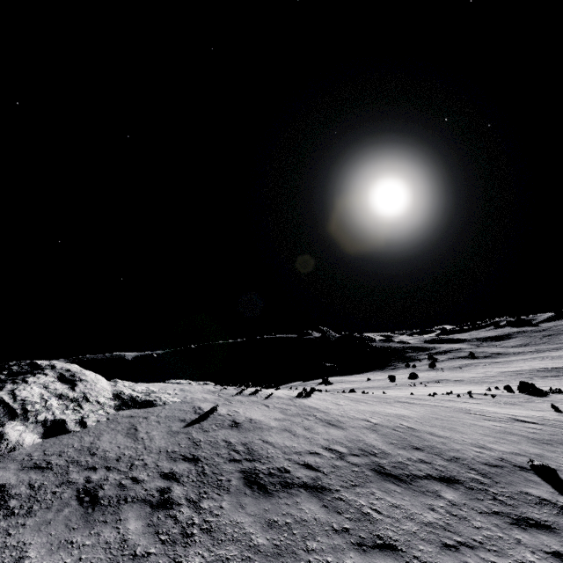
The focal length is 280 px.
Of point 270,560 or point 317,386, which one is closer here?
point 270,560

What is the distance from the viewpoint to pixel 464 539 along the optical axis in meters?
6.23

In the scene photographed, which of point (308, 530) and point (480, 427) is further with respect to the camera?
point (480, 427)

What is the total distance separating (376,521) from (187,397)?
12.2 m

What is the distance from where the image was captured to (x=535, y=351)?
76938 mm

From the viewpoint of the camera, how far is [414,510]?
281 inches

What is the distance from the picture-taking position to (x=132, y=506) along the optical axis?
679 centimetres

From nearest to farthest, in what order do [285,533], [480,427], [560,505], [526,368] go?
[285,533] → [560,505] → [480,427] → [526,368]

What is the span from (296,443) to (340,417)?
4169 mm

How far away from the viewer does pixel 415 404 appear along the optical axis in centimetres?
1852

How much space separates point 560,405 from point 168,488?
86.5 ft

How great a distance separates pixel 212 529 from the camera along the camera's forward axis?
244 inches

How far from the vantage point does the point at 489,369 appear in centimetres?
5472

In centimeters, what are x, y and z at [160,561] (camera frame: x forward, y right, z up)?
(534, -229, -531)

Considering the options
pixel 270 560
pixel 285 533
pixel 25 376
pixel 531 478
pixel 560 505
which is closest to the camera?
pixel 270 560

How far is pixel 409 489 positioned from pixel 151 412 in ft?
35.7

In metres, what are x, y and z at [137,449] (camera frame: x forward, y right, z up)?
(9.48, -4.85, -5.68)

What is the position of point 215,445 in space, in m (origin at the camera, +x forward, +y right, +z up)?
(10.08, -2.35, -5.87)

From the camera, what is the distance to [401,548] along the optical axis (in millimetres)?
5902

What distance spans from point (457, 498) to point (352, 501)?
3.07m

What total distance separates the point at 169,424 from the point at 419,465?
31.4ft

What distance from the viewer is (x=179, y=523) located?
6309mm

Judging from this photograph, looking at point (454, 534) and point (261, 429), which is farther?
point (261, 429)
